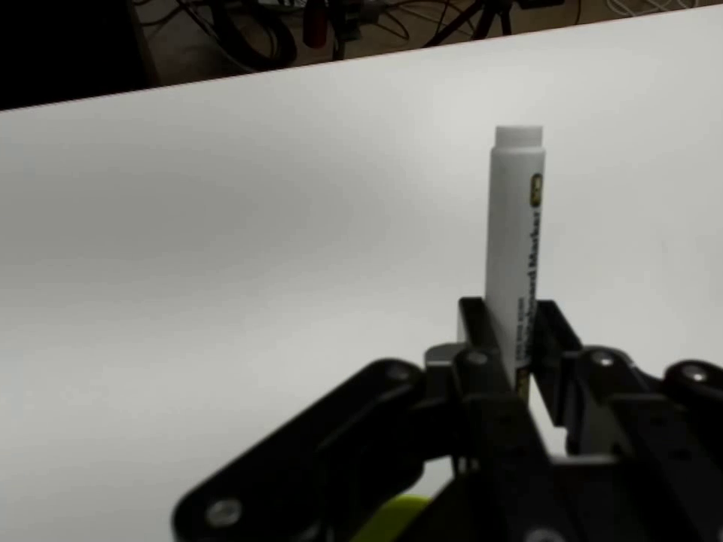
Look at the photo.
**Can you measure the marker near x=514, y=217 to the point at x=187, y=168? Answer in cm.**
It comes to 32.2 cm.

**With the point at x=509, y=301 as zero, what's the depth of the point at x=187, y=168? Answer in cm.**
It's 26.4 cm farther away.

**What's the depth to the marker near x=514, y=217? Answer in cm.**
Approximately 14.8 cm.

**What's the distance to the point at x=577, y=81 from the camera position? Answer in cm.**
Estimated at 49.5 cm.

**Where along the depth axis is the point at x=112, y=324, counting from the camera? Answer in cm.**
Maybe 36.9 cm.

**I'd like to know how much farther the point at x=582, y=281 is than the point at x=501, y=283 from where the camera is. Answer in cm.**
About 26.6 cm further away.

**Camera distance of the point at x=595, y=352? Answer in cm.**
It's roughly 12.6 cm from the lens.

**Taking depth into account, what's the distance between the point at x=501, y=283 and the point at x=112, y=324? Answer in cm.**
That's roughly 29.5 cm.

